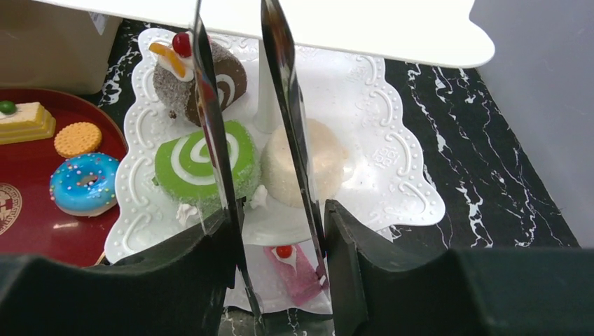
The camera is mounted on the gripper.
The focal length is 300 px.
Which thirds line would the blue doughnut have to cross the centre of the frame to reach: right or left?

right

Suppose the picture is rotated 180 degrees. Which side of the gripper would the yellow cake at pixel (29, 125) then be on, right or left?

right

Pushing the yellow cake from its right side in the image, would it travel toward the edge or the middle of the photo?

the edge

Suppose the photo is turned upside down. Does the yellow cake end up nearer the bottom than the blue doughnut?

yes

